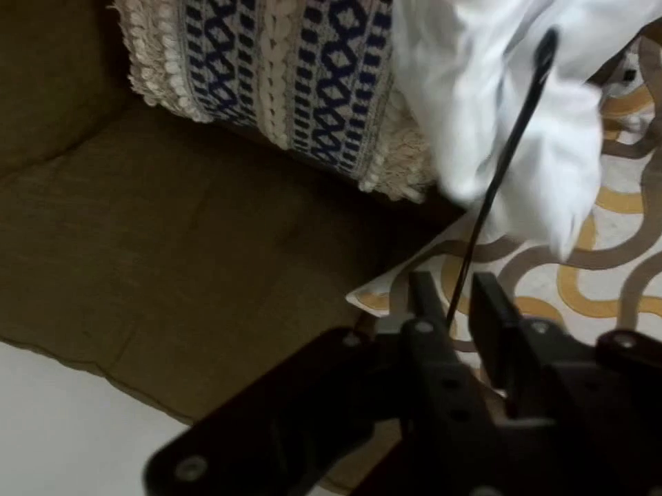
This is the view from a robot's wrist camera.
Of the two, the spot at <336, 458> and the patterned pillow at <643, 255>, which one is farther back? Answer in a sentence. The patterned pillow at <643, 255> is deeper.
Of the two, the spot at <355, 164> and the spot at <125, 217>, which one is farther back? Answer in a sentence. The spot at <125, 217> is deeper.
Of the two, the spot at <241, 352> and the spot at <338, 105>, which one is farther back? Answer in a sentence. The spot at <241, 352> is deeper.
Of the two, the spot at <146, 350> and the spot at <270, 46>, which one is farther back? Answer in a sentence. The spot at <146, 350> is deeper.
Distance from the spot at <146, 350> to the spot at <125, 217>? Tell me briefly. 212 mm or so.
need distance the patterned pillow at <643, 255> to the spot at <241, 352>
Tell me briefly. About 562 mm.
